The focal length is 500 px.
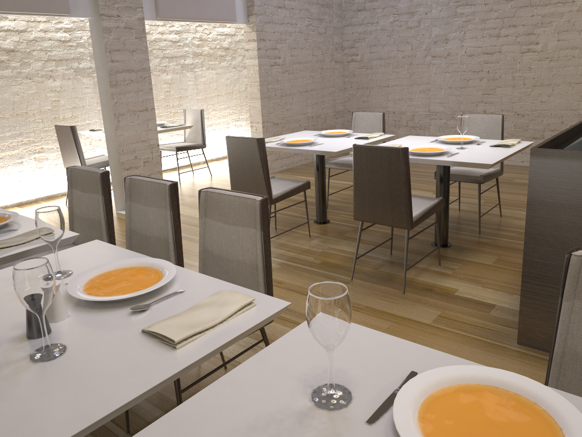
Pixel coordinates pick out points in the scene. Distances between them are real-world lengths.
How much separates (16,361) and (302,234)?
126 inches

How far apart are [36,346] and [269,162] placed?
5626 mm

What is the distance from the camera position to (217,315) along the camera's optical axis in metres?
1.31

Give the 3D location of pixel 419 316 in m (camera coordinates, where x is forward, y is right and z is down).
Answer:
(2.82, 0.72, 0.67)

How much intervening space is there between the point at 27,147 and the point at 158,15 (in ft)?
7.10

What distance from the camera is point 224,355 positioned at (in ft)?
8.34

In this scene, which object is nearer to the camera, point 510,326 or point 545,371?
point 545,371

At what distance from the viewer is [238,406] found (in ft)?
3.20

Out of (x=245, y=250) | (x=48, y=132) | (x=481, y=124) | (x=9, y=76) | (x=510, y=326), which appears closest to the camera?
(x=245, y=250)

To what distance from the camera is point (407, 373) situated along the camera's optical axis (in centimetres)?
105

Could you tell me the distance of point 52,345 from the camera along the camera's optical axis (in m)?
1.22

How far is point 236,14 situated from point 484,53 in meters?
3.21

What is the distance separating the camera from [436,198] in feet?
11.2

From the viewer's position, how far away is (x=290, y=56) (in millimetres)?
6866

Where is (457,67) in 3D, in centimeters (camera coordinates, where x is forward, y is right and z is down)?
(675, 224, -174)

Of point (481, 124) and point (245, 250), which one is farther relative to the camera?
point (481, 124)

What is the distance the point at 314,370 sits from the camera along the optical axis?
1078mm

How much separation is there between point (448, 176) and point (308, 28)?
414 cm

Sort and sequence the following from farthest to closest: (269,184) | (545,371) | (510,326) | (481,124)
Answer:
(481,124) → (269,184) → (510,326) → (545,371)

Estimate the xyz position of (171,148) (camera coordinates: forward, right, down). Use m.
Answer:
(6.40, -1.52, -0.62)

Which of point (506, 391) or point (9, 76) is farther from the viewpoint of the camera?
point (9, 76)

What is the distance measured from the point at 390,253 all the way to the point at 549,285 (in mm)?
1469

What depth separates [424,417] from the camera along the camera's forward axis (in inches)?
35.1
